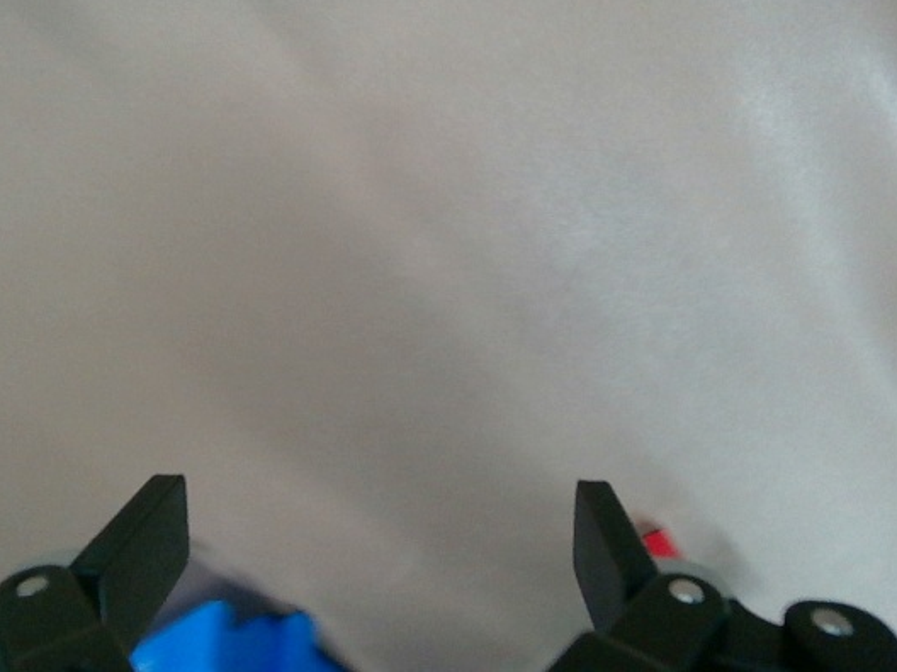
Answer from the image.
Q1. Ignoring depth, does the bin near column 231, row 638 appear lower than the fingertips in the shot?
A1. Yes.

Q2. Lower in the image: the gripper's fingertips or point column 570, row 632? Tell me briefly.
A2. In the image, point column 570, row 632 appears lower than the gripper's fingertips.

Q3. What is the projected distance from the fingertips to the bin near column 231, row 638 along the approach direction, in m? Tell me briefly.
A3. Looks like 0.193 meters.

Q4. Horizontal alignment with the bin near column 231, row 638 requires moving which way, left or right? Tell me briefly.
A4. For the bin near column 231, row 638, it's left.

